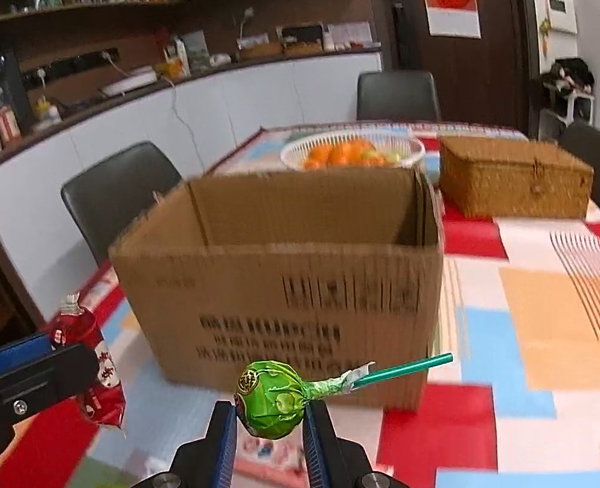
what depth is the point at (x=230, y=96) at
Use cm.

roughly 201.6 cm

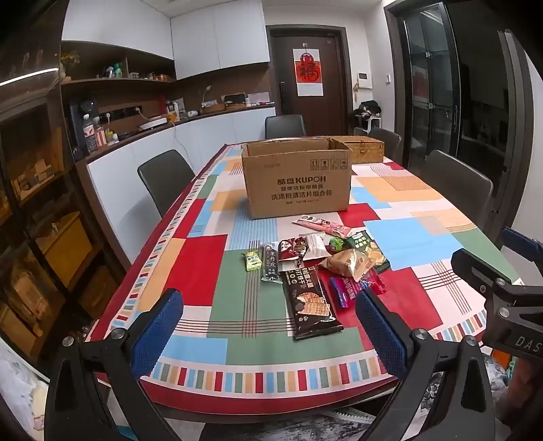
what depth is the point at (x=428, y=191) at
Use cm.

roughly 52.9 cm

